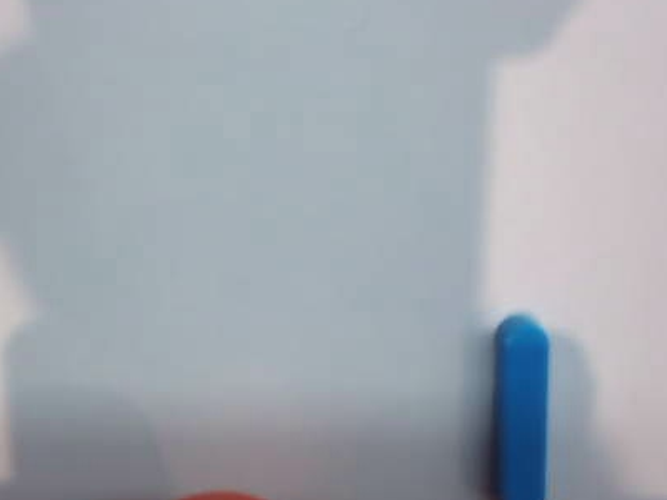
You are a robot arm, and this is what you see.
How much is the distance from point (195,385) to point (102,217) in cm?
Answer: 3.2 cm
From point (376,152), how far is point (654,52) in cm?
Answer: 4.4 cm
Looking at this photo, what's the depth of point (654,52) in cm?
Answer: 12.1 cm
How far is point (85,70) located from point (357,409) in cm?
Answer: 7.0 cm
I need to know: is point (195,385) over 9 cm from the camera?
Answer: yes
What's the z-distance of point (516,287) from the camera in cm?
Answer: 12.6 cm
